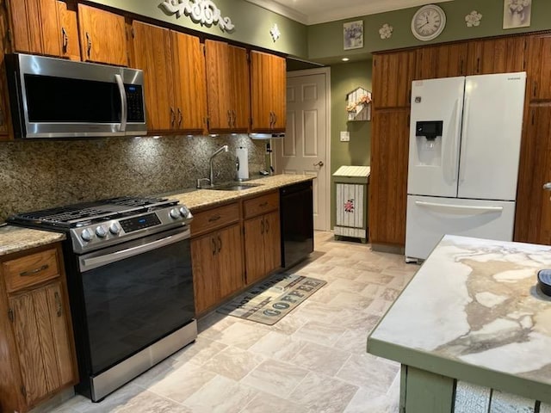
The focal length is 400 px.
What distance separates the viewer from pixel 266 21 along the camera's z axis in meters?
4.04

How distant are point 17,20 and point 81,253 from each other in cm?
127

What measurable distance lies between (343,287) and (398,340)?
8.95ft

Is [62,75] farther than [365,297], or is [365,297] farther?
[365,297]

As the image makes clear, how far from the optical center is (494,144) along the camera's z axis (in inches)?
143

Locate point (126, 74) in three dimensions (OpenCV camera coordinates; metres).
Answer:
(-0.95, -0.84, 2.55)

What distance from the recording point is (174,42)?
3.02m

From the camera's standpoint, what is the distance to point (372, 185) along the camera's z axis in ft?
15.1

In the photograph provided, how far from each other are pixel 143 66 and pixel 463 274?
2428mm

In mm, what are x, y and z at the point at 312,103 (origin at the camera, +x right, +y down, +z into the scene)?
(503, -1382, 5387)

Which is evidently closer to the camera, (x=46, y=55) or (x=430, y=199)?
(x=46, y=55)

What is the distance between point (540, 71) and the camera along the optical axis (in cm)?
365

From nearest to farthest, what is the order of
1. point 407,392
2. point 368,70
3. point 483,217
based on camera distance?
point 407,392, point 483,217, point 368,70

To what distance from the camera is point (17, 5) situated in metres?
2.09

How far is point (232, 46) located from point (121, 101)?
4.85 ft

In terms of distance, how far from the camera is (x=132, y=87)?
2.59 meters

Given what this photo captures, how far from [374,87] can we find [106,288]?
3483 millimetres

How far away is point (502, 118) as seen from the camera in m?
3.57

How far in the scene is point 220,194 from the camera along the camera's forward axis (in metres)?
3.22

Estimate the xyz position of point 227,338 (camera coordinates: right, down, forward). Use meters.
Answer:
(-0.33, 0.92, 2.81)

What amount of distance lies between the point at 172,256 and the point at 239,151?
1.82 meters

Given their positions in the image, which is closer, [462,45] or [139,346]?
[139,346]

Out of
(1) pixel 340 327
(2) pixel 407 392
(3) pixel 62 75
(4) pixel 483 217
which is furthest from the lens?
(4) pixel 483 217
